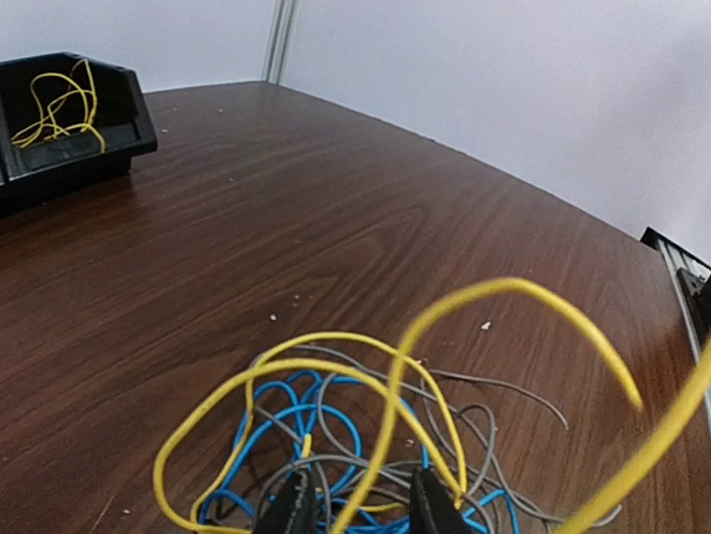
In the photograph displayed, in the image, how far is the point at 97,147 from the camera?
0.240m

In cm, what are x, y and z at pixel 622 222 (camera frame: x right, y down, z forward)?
(40.1, -6.8, 54.1)

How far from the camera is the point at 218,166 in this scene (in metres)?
0.342

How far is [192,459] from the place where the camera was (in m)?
0.132

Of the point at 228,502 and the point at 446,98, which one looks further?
the point at 446,98

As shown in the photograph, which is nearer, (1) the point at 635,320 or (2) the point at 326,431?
(2) the point at 326,431

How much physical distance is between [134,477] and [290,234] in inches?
7.36

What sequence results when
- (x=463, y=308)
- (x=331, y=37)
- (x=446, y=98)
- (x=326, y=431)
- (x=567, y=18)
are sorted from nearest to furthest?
(x=326, y=431) → (x=463, y=308) → (x=567, y=18) → (x=446, y=98) → (x=331, y=37)

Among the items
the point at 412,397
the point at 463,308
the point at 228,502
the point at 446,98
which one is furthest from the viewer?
the point at 446,98

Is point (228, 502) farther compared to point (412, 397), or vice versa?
point (412, 397)

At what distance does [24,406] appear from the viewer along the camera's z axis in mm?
124

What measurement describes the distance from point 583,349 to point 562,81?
1.408ft

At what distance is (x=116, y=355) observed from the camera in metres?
0.160

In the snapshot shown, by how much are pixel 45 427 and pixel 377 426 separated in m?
0.135

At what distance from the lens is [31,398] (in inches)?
5.02

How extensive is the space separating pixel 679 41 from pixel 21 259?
72.9 cm

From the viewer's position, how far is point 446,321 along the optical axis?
0.779 ft

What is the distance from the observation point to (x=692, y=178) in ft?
1.507

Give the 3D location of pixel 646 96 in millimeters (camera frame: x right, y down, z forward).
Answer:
(403, -237, 450)

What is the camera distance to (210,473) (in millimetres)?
130

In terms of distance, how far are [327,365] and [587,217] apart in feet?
1.535

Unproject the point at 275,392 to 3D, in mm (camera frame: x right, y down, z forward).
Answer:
(-34, 53, 169)

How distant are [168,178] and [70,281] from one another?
5.60 inches
